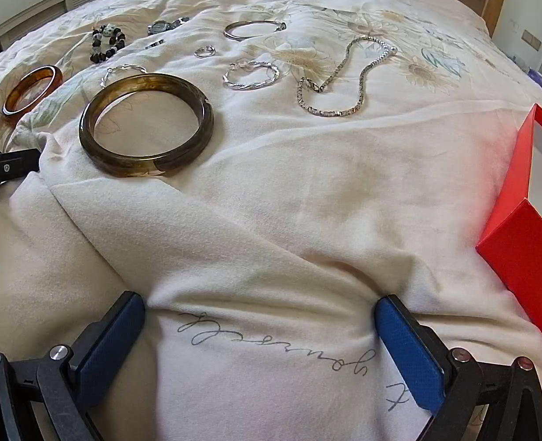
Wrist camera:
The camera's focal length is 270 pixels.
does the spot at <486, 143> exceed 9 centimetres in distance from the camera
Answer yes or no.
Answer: Yes.
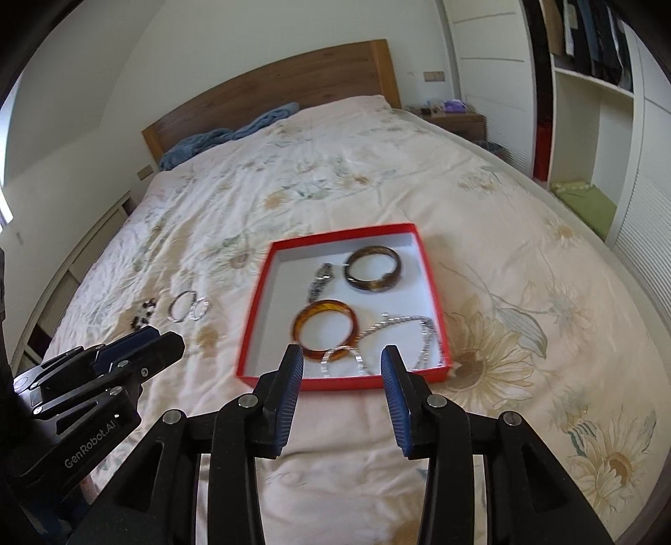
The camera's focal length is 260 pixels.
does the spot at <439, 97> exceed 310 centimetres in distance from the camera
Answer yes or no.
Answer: No.
